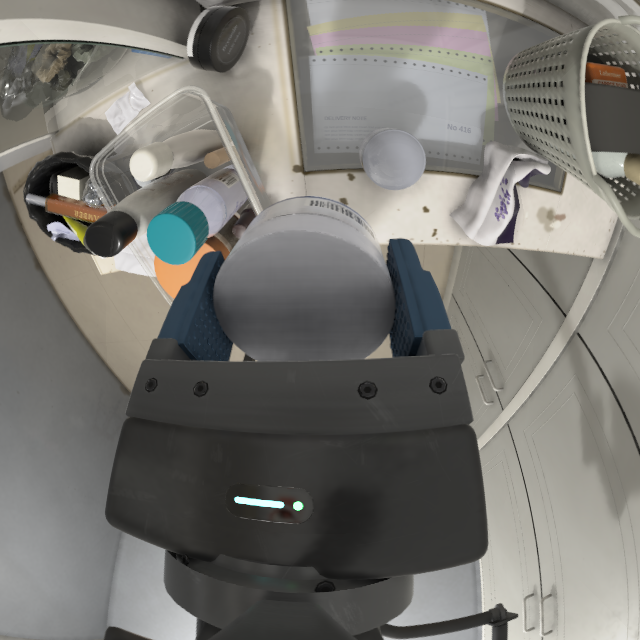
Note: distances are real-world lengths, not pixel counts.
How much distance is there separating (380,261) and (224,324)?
0.071 m

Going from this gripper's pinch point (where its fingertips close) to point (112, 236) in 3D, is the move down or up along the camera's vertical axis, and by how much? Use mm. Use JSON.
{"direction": "up", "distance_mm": 41}

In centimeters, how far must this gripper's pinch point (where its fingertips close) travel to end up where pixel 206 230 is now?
11.0

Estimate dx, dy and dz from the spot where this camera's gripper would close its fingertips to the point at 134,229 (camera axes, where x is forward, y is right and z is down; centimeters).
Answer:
(4.7, -14.3, -5.1)

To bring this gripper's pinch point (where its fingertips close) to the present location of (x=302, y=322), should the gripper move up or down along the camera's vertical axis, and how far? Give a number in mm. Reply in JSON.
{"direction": "down", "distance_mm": 23}

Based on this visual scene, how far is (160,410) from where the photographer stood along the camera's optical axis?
0.063 meters

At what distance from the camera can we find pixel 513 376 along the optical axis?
67.7 cm

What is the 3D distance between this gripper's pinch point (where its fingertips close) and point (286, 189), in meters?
0.223

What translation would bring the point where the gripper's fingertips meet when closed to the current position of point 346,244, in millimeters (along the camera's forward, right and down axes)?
(-42, 15, -3)

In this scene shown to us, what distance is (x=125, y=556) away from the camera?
54.27 inches

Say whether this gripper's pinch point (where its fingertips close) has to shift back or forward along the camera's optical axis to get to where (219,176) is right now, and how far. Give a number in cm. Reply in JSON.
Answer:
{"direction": "forward", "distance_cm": 9.6}

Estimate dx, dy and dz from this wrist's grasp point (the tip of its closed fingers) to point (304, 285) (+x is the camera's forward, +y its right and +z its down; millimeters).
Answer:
(-30, 1, 10)

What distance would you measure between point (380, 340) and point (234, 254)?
2.76 inches

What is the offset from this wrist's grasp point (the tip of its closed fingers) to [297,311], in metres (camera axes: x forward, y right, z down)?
(-0.021, -0.003, 0.019)

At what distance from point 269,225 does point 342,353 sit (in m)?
0.065

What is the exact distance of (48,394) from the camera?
4.066 ft

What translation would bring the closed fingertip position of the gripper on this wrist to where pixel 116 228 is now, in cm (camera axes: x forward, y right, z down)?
(2.8, -14.7, -4.7)

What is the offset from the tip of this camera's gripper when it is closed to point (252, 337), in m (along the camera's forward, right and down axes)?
(-0.010, -0.024, 0.030)

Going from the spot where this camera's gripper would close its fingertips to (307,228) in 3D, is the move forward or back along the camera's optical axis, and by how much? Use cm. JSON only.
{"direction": "back", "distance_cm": 4.3}

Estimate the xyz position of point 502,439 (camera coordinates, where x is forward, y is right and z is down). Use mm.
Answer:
(699, 602, 394)
